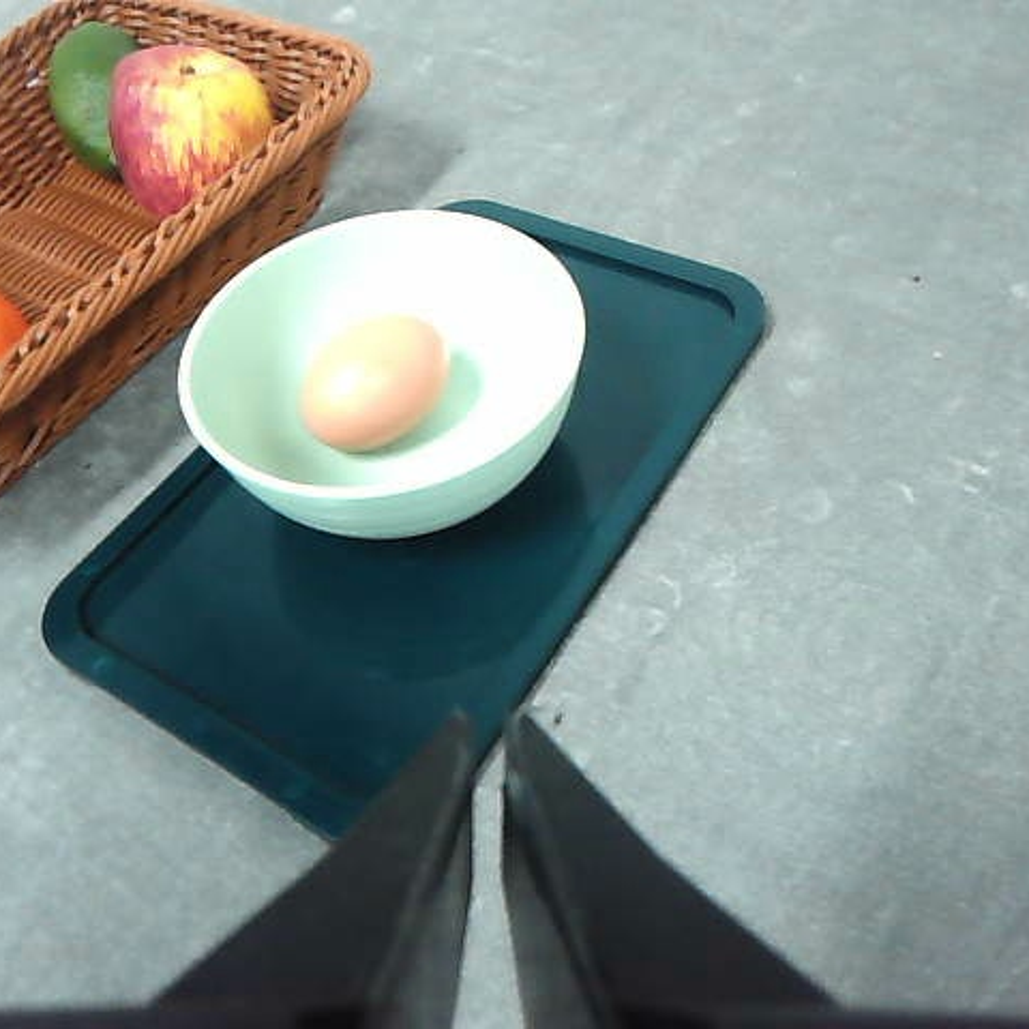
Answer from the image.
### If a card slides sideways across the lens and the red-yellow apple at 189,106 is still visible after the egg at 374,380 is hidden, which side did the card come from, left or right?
Right.

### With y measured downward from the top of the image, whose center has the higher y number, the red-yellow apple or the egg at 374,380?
The egg.

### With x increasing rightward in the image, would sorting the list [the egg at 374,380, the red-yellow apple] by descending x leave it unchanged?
Yes.

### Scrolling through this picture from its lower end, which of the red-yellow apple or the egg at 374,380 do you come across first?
The egg.

